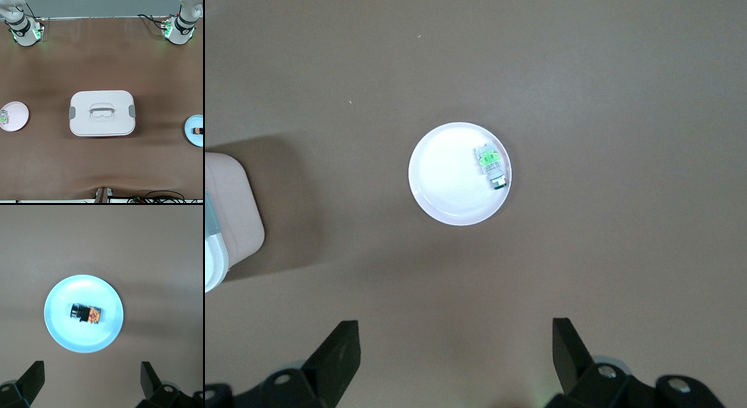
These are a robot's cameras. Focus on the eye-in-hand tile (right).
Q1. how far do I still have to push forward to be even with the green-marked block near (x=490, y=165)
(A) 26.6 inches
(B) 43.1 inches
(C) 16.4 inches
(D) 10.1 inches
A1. (C)

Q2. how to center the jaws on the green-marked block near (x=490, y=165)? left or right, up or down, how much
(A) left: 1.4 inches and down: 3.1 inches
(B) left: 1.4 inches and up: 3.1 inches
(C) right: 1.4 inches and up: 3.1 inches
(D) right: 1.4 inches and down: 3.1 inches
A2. (C)

